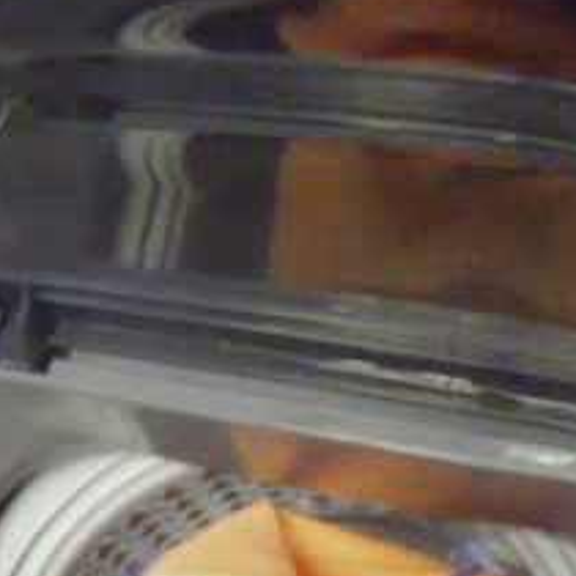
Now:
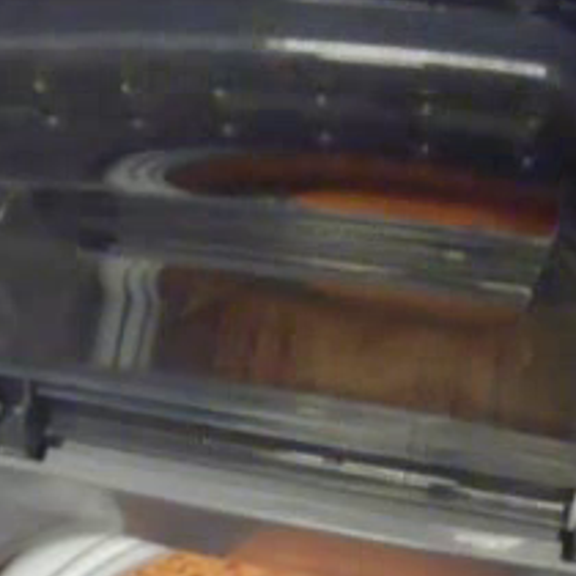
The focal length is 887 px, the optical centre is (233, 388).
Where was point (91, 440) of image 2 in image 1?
[101, 348]
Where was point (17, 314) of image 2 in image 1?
[16, 212]
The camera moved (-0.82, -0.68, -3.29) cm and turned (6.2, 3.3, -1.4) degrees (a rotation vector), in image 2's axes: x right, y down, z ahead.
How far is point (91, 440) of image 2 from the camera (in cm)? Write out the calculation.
Match in image 1: (101, 348)
Lens distortion: too large to triangulate
Depth ≈ 31.6 cm
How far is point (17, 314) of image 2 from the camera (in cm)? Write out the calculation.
Match in image 1: (16, 212)
Lens distortion: too large to triangulate
Depth ≈ 26.8 cm
